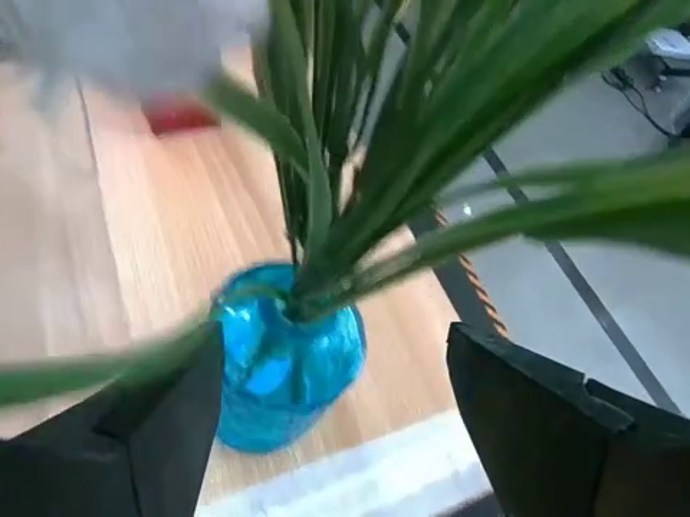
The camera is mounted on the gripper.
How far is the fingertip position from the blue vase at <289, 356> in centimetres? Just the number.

6.8

